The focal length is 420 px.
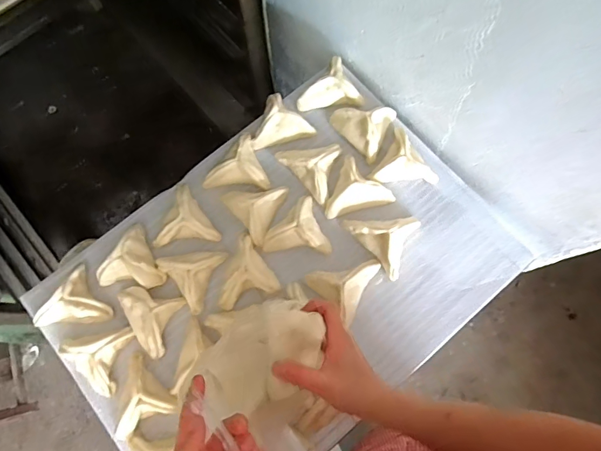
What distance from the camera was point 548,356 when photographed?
1301 millimetres

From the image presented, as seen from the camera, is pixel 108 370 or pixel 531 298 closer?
pixel 108 370

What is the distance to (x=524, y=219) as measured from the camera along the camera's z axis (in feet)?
2.302

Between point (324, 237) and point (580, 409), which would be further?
point (580, 409)

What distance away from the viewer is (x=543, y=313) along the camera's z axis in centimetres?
133.0

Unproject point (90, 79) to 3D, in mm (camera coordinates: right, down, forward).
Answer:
(-781, -544, 1553)

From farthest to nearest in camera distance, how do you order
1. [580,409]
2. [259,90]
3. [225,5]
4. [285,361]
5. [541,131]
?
[580,409] → [259,90] → [225,5] → [541,131] → [285,361]

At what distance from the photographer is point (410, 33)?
24.48 inches

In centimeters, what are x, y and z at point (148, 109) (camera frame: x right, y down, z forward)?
(-54.7, -41.7, 150.5)

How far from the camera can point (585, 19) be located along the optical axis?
1.337 feet

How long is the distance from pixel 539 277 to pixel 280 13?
110.8 centimetres

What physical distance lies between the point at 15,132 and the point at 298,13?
1.253 metres

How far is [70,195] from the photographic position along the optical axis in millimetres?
1511

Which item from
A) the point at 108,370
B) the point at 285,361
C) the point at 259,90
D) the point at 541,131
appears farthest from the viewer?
the point at 259,90

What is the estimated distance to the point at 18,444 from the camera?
3.990ft

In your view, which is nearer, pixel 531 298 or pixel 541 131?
pixel 541 131

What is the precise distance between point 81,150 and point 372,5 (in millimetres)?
1289

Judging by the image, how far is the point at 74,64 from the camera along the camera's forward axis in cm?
156.1

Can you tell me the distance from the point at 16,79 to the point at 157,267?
1.310 metres

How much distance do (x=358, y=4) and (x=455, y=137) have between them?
269 millimetres

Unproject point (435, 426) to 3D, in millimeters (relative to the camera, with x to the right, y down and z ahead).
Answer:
(127, 189, 393)

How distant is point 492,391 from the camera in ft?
4.086

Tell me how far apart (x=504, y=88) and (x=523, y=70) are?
0.042 metres
